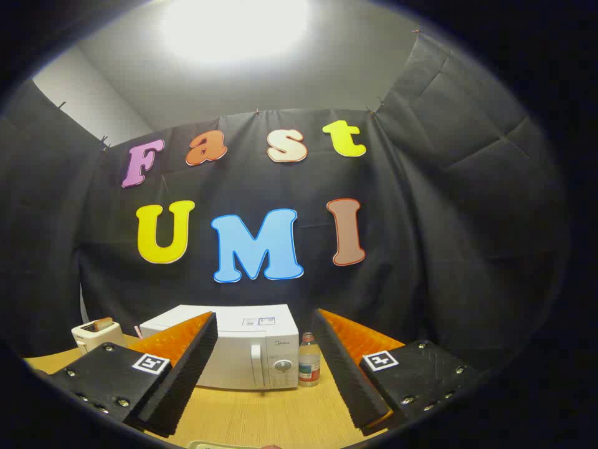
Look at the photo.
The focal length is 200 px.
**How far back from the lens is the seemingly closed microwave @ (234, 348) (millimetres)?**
347 millimetres

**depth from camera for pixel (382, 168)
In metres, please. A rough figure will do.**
0.88 metres

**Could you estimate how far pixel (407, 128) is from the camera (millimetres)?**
793 millimetres

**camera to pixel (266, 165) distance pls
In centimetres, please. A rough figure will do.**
86 centimetres

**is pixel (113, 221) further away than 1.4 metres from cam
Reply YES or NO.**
NO

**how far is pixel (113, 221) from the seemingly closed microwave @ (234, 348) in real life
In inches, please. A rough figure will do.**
36 inches

